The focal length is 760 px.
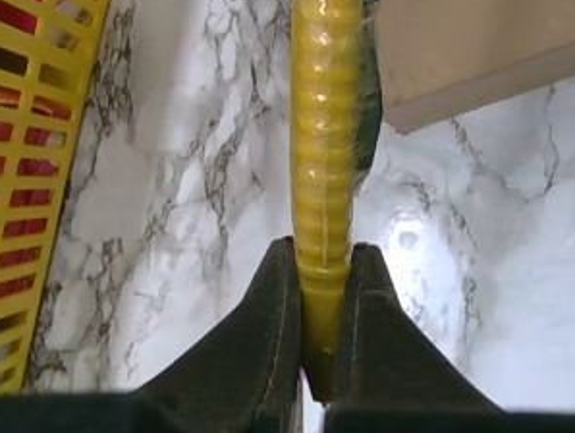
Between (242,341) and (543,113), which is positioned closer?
(242,341)

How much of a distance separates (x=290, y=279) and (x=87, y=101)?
1.030 ft

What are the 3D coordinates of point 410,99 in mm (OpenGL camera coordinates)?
(43, 41, -258)

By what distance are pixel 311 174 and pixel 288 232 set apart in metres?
0.271

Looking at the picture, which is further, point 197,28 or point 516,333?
point 197,28

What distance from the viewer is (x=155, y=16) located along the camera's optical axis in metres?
0.396

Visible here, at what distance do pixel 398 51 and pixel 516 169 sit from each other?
0.387 feet

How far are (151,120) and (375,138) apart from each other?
30.0cm

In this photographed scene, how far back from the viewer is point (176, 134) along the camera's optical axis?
0.394 m

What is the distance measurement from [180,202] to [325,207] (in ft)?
0.952

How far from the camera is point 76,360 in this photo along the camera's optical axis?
412mm

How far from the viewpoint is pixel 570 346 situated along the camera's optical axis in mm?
342

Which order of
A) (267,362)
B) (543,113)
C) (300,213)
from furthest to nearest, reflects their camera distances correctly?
(543,113) → (300,213) → (267,362)

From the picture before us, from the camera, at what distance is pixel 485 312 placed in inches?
13.89

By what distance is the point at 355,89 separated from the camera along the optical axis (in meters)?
0.103

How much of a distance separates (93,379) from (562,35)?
29.2cm

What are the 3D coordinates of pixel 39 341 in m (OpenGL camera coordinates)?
(-0.129, -0.065, -0.417)

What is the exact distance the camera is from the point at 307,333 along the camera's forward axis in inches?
3.87

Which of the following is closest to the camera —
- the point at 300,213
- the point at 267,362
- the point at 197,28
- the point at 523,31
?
the point at 267,362

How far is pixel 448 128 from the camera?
355 millimetres

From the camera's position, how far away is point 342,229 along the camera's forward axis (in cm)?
11.3

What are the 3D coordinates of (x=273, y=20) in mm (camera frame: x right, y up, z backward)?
(-7, 99, -378)

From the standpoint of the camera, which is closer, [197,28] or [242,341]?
[242,341]
